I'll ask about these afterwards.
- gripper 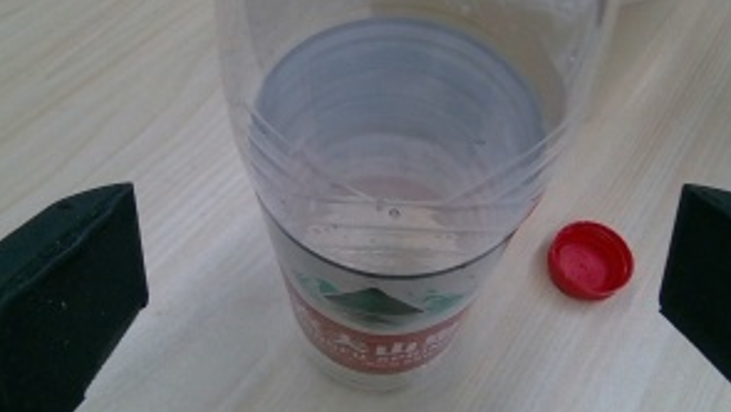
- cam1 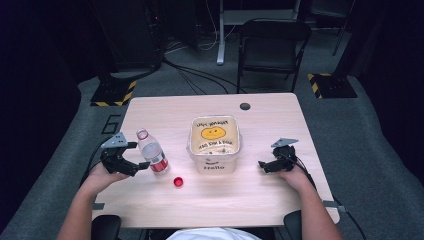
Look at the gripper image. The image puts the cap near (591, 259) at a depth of 232 mm.
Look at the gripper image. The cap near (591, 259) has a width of 35 mm.
